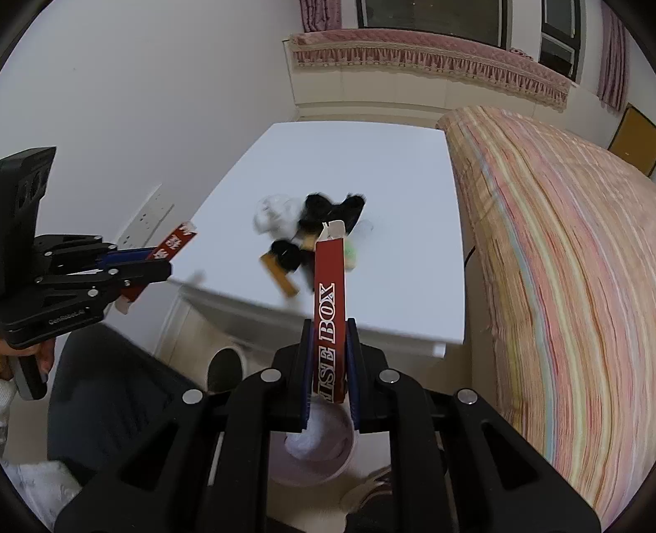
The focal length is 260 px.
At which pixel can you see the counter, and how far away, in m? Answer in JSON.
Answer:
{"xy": [368, 162], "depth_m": 0.345}

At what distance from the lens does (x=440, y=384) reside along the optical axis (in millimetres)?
573

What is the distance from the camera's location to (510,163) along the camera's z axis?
47.1 centimetres

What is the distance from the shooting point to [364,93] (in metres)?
1.389

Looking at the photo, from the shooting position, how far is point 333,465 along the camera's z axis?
0.422m

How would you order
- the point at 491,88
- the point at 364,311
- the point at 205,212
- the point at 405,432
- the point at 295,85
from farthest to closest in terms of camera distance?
the point at 295,85, the point at 491,88, the point at 205,212, the point at 364,311, the point at 405,432

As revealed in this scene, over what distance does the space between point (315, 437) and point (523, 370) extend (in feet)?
1.578

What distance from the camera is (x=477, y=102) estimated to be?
1.200 metres

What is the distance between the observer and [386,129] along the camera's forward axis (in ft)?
1.322

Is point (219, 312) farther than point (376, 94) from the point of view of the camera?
No

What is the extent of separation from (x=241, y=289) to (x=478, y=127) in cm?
79.5

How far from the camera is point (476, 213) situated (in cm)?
48.7

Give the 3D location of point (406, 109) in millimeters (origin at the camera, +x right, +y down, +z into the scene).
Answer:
(531, -1054, 1427)

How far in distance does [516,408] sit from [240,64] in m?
1.421

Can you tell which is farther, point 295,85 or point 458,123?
point 295,85

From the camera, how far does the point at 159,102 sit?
51.9 centimetres

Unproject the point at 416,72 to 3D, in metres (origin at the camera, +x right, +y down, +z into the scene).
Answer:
(0.546, -1.189, 1.161)

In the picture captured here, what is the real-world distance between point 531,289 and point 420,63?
150.5cm

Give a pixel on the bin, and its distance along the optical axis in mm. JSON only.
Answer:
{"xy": [314, 452], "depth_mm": 496}
